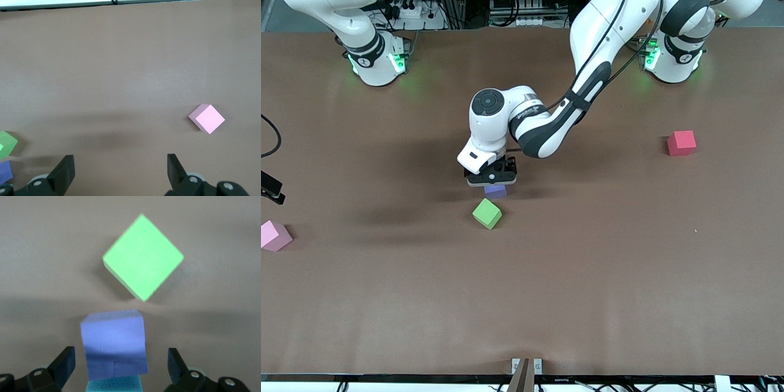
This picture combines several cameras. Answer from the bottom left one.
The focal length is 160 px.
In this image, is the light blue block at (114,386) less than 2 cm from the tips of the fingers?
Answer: Nope
